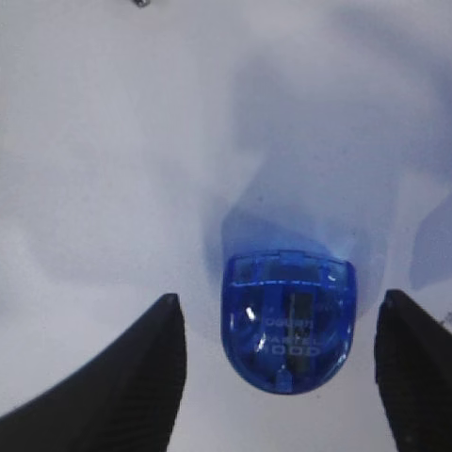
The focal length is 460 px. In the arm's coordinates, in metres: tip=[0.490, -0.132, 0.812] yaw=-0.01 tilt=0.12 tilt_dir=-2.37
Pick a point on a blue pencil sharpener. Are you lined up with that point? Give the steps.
Blue pencil sharpener: at (288, 321)
Going straight down, the gripper lands at: (277, 300)
Gap right in the picture ≈ 0.003 m
Gap up in the picture ≈ -0.005 m
Picture right, in the arm's axes = (cos(yaw), sin(yaw)) = (cos(-0.01), sin(-0.01)) = (1.000, -0.010)
Picture up, in the arm's axes = (-sin(yaw), cos(yaw)) = (0.010, 1.000)
Move = gap right × picture right + gap up × picture up = 0.003 × (1.000, -0.010) + (-0.005) × (0.010, 1.000) = (0.003, -0.005) m
Target = tip + move = (0.490, -0.132) + (0.003, -0.005) = (0.493, -0.137) m
Length of the move = √(0.003² + (-0.005)²) = 0.006 m
Lined up (within 0.02 m)? 0.006 < 0.02, so yes
